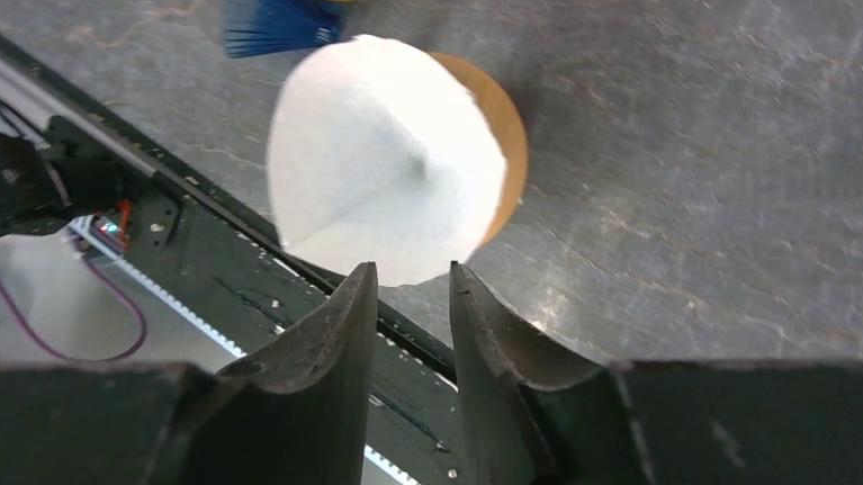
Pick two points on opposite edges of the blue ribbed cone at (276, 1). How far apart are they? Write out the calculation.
Actual size ≈ 8.9 cm
Endpoints: (223, 1), (331, 1)
Size in pixels = 331 - 223 = 108 px
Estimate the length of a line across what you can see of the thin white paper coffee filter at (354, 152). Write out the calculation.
Actual size ≈ 10.6 cm
Endpoints: (270, 129), (500, 194)
Size in pixels = sqrt((500 - 270)^2 + (194 - 129)^2) = 239 px
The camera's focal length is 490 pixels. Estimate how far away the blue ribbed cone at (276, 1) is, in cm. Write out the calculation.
Depth = focal length * actual size / size in pixels = 490 * 8.9 / 108 = 40.4 cm
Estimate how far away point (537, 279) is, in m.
0.414
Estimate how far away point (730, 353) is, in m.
0.377
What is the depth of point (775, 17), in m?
0.333
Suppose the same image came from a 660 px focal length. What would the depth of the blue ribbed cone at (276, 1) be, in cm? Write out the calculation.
Depth = focal length * actual size / size in pixels = 660 * 8.9 / 108 = 54.4 cm
